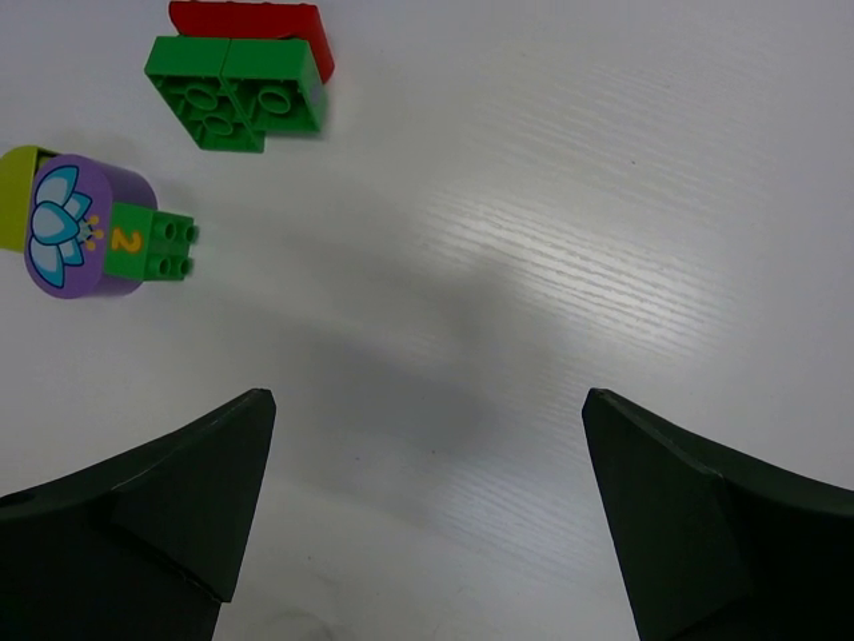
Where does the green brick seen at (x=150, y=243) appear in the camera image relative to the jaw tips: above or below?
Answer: Above.
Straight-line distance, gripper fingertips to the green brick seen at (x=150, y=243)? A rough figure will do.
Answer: 15 cm.
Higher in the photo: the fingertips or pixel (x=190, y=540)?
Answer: The fingertips.
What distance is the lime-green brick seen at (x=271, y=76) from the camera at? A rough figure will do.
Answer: 20 cm.
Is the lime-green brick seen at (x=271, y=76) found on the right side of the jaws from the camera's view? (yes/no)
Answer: No.
